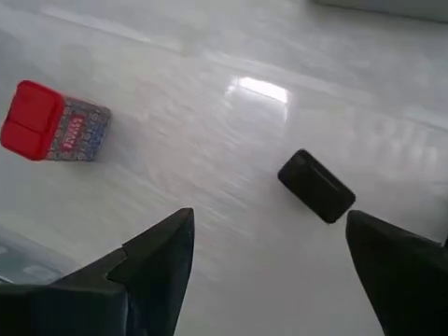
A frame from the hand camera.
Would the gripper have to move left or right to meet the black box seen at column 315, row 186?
Right
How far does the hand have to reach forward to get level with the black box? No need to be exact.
Roughly 0.11 metres
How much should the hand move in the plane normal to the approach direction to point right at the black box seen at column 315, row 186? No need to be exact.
Right: 0.04 metres, down: 0.04 metres
